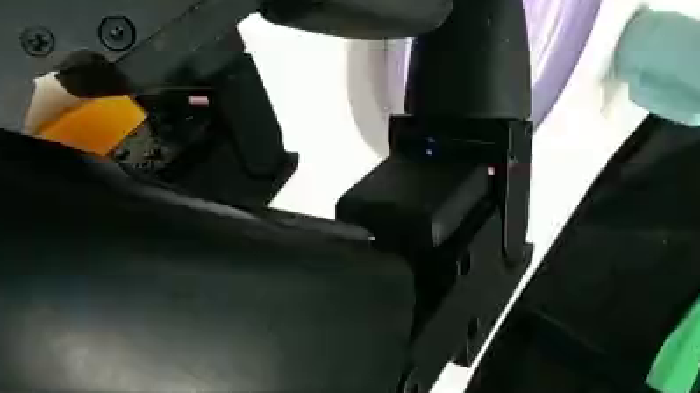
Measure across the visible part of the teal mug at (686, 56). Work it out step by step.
Physical size ≈ 8.3 cm
Opposite edges: (670, 119), (697, 19)
Apparent size = √((697 − 670)² + (119 − 19)²) = 104 px
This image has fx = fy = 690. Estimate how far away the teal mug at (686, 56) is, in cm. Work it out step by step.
Distance from the camera = focal length × physical size / apparent size = 690 × 8.3 / 104 = 55.1 cm
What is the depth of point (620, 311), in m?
0.927
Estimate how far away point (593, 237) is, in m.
1.006
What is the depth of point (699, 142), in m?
1.063
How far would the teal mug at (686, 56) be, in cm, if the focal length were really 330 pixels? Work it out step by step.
Distance from the camera = focal length × physical size / apparent size = 330 × 8.3 / 104 = 26.3 cm
